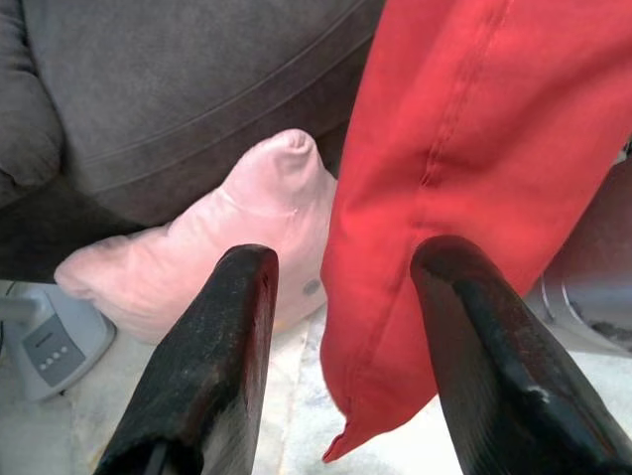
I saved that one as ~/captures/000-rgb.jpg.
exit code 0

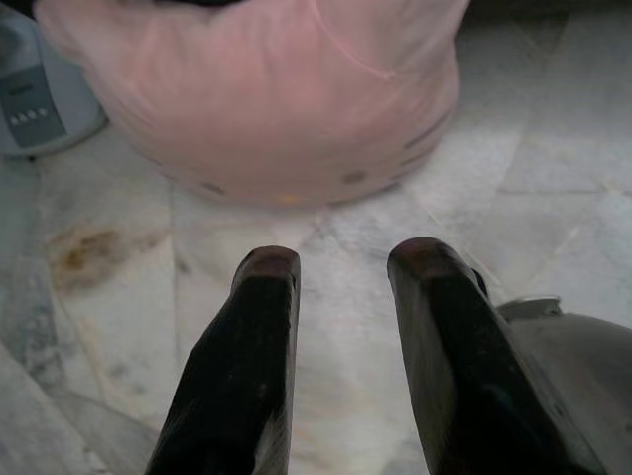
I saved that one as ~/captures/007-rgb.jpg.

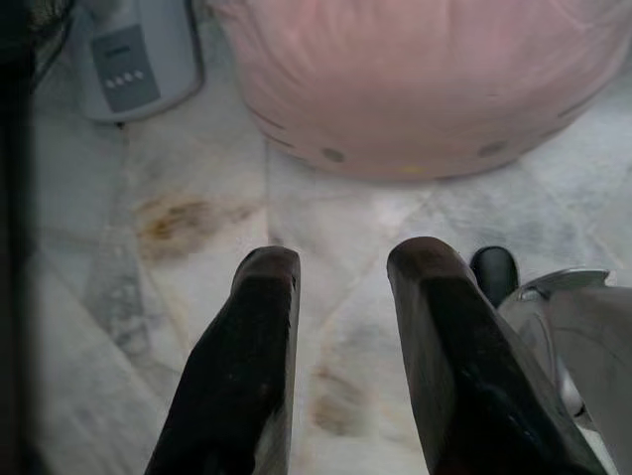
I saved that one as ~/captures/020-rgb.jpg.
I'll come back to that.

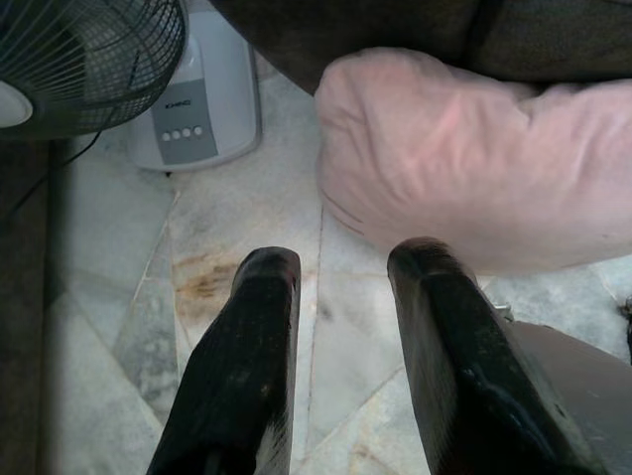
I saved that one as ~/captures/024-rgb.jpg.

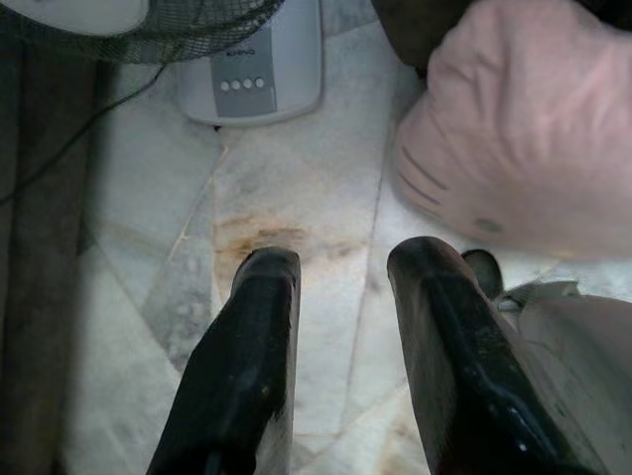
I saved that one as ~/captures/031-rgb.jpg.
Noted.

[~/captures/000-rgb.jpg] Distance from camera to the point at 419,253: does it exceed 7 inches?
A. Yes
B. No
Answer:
B. No
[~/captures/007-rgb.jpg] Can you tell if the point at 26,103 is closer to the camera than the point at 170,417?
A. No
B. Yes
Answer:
A. No
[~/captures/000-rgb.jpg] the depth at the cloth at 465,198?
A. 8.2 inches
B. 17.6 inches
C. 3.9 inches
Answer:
C. 3.9 inches
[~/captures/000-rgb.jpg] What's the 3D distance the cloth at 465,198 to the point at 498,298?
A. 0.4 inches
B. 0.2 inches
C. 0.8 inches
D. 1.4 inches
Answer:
D. 1.4 inches
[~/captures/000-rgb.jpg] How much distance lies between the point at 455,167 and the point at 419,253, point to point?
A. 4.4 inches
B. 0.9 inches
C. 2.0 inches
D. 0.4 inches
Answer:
B. 0.9 inches
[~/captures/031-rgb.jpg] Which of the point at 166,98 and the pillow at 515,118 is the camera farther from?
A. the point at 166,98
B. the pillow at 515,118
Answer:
A. the point at 166,98
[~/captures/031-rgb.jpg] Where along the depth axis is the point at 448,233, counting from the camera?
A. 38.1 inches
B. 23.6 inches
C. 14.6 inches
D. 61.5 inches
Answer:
B. 23.6 inches
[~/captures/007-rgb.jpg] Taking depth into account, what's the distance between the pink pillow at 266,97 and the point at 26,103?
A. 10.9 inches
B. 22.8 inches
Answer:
B. 22.8 inches
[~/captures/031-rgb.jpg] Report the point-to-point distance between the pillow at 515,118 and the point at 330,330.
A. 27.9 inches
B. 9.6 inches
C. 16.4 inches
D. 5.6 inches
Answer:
C. 16.4 inches
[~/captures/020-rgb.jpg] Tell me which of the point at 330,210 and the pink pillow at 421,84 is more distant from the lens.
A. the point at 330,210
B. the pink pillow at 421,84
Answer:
A. the point at 330,210
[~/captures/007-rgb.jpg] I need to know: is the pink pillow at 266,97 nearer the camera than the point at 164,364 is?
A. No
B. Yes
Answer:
B. Yes
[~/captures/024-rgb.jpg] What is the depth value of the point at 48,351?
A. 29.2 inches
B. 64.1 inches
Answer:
A. 29.2 inches
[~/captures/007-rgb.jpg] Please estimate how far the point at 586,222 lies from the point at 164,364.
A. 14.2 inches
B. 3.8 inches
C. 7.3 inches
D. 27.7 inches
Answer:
D. 27.7 inches
